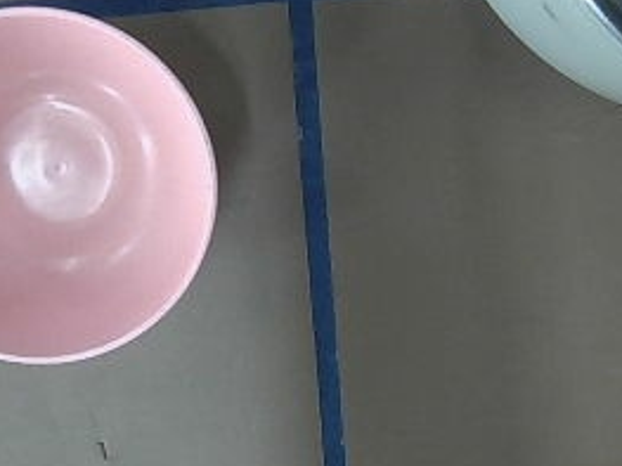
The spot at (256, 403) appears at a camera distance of 0.486m.
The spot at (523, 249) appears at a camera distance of 0.478m.
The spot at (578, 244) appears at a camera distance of 0.479m.
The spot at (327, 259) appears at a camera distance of 0.472m.
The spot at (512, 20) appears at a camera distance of 0.392m.
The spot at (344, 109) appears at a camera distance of 0.458m.
